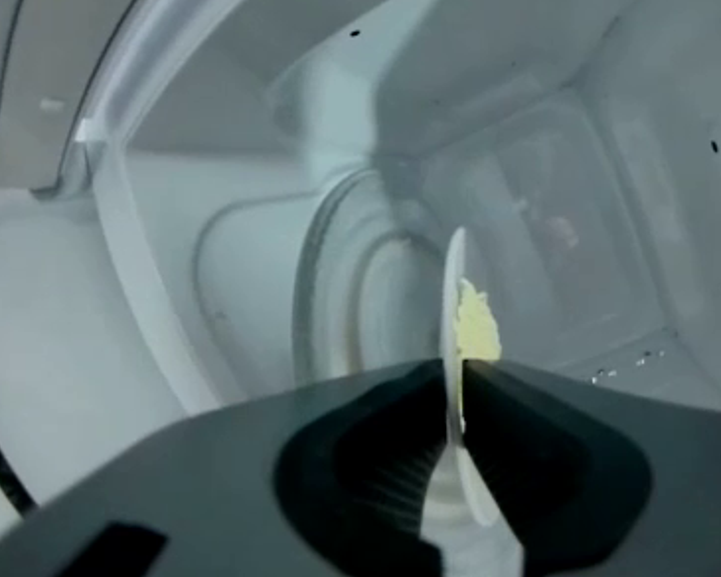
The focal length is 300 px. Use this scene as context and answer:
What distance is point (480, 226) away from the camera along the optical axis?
0.25m

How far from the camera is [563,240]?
8.83 inches

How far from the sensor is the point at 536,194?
22.1cm

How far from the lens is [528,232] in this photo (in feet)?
0.77

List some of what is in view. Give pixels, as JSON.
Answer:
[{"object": "round turntable", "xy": [344, 289]}, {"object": "white plate", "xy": [457, 309]}]
